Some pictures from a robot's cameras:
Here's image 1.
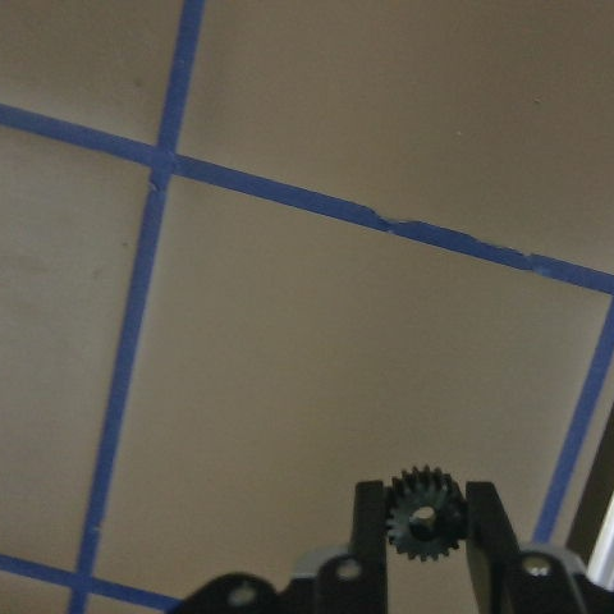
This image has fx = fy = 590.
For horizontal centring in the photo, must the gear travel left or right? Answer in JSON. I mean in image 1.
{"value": "left"}
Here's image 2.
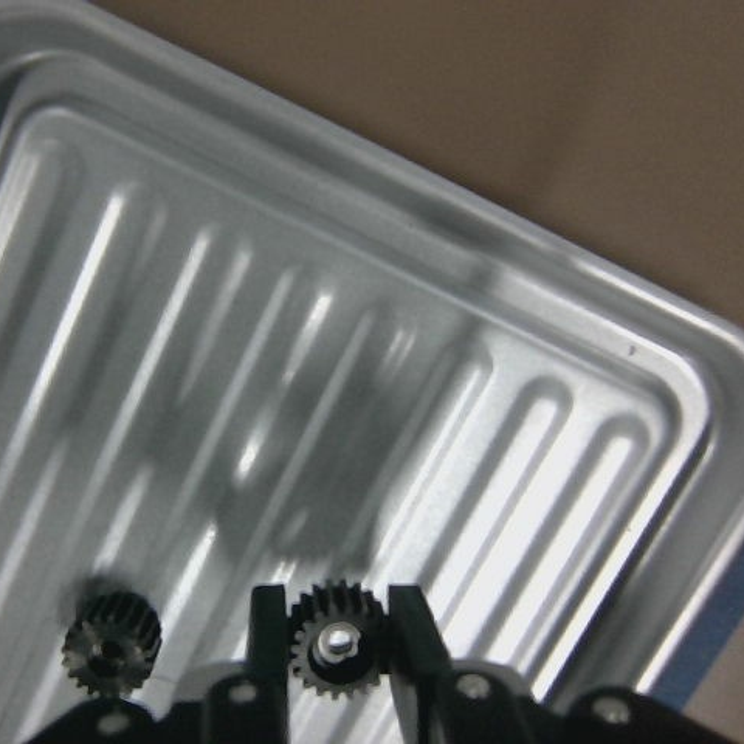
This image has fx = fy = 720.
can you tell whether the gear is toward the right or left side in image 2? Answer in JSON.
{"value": "left"}
